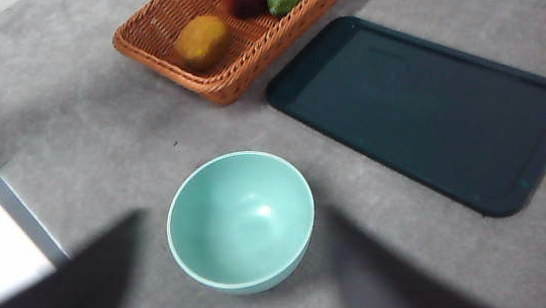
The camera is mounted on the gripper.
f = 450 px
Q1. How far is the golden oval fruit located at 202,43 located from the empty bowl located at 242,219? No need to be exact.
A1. About 8 inches.

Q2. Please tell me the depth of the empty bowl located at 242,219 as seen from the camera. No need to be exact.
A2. About 16 inches.

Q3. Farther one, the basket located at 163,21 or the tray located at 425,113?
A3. The basket.

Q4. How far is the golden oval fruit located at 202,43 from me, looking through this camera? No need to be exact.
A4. About 20 inches.

